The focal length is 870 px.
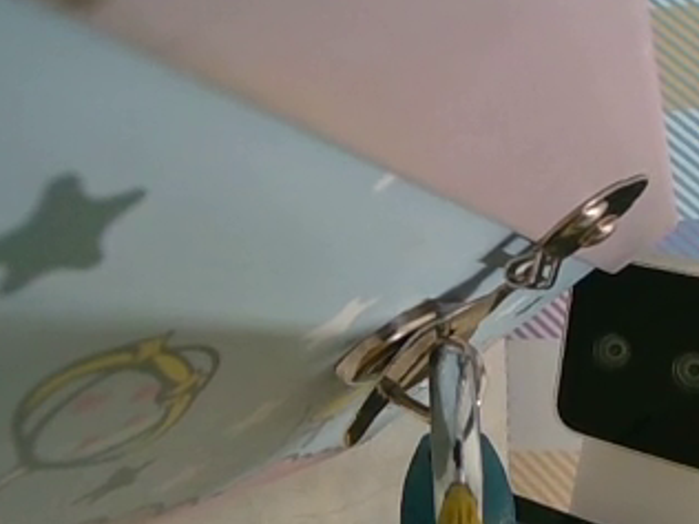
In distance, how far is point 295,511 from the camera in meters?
0.298

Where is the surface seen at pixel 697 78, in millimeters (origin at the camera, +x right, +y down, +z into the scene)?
(274, -145, 658)

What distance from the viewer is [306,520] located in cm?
30.5

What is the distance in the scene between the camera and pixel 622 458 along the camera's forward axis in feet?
0.643

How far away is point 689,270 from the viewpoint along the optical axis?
0.178m

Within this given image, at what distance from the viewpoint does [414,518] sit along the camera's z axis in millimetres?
85

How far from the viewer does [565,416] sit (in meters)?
0.192

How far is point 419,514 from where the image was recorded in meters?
0.085

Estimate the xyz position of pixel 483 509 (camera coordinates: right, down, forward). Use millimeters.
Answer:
(13, 23, 81)

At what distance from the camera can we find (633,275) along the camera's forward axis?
0.183 metres

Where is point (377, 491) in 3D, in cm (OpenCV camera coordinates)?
(1.2, 9.7, 36.6)

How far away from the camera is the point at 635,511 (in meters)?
0.194
